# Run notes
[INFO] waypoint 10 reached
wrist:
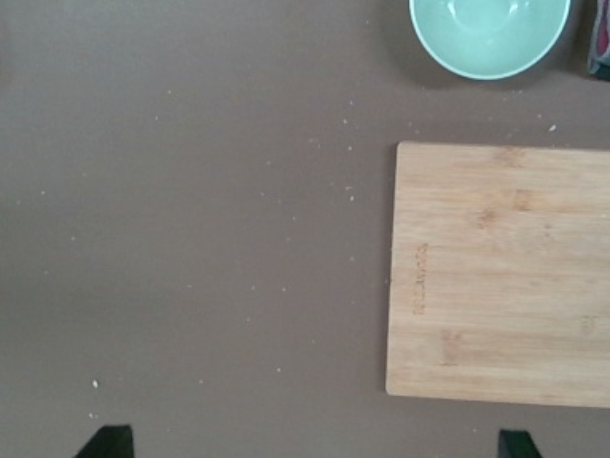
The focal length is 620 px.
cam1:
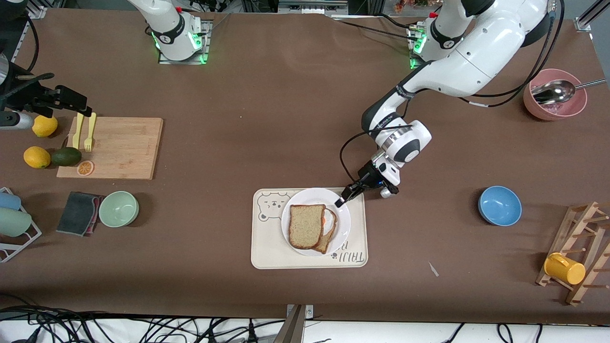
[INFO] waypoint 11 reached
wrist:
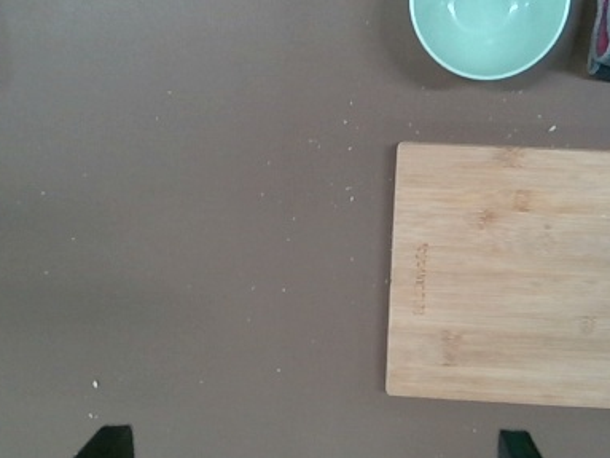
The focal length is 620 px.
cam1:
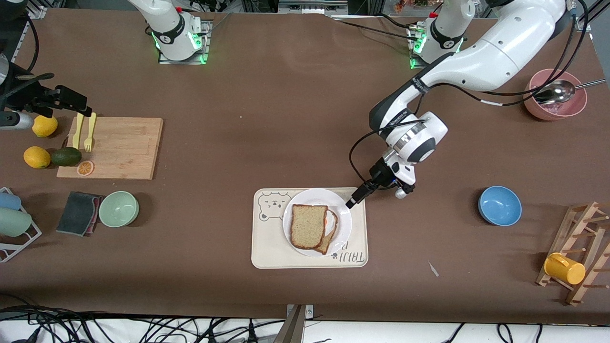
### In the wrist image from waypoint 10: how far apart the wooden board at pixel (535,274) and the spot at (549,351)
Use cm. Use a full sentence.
The straight-line distance between the wooden board at pixel (535,274) and the spot at (549,351) is 7.6 cm.

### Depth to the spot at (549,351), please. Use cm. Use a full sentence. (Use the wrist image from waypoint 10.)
The spot at (549,351) has a depth from the camera of 54.4 cm.

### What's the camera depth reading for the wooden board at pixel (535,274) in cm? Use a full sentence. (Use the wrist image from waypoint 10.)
The picture puts the wooden board at pixel (535,274) at a depth of 52.8 cm.

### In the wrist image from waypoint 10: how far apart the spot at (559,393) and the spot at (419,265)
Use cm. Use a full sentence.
The spot at (559,393) and the spot at (419,265) sit about 18.0 cm from each other.

